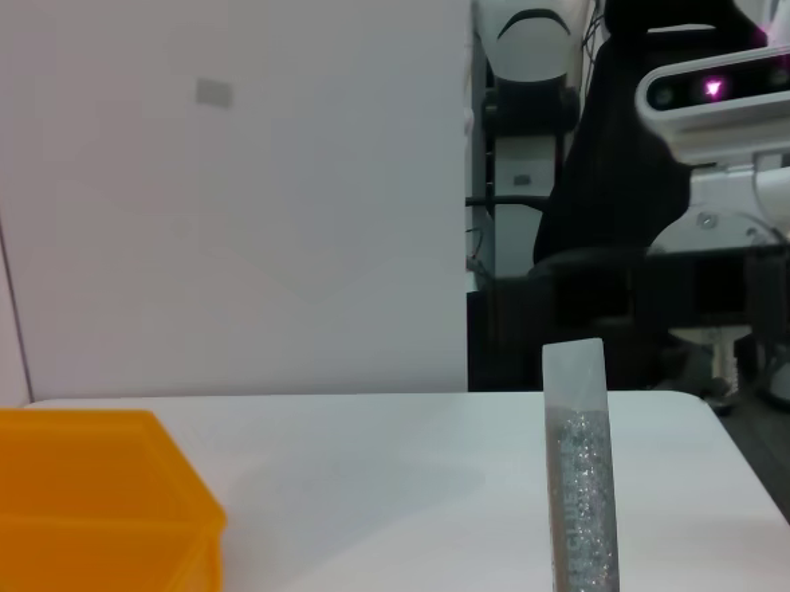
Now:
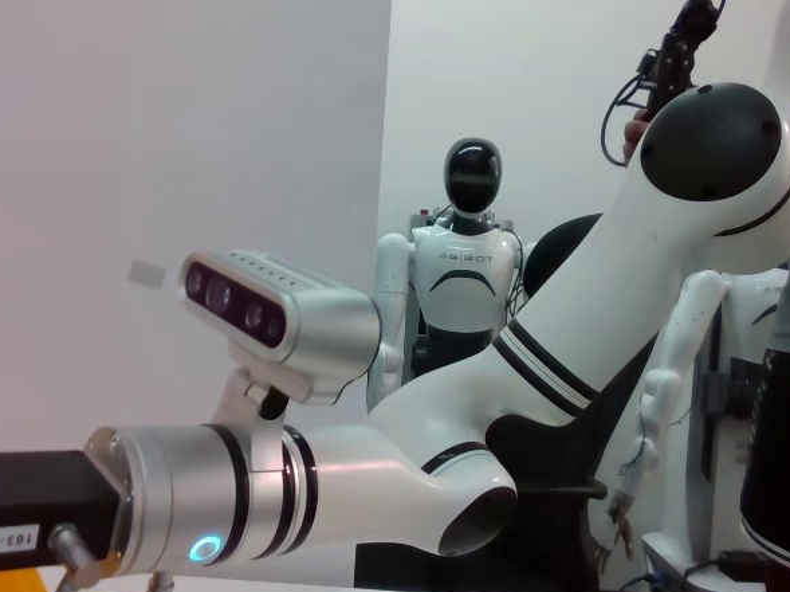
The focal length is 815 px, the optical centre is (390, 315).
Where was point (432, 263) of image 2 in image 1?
[498, 5]
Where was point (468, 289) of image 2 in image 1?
[540, 31]
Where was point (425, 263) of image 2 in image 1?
[490, 6]
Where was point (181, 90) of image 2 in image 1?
out of view
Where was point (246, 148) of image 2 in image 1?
out of view
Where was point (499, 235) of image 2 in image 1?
out of view
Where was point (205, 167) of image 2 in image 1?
out of view
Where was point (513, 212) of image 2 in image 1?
out of view
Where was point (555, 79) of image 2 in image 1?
out of view
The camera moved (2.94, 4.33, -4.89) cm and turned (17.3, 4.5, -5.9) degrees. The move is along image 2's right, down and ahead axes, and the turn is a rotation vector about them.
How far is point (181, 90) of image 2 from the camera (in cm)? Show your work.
In image 1: out of view, so can't triangulate
Depth ≈ 72.3 cm
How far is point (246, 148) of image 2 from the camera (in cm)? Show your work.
In image 1: out of view, so can't triangulate
Depth ≈ 72.8 cm
